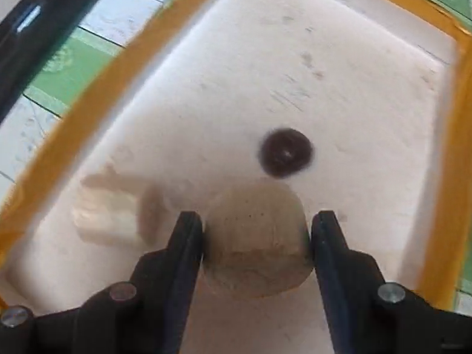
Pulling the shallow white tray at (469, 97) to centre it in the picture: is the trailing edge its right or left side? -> right
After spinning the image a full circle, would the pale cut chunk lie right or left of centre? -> left
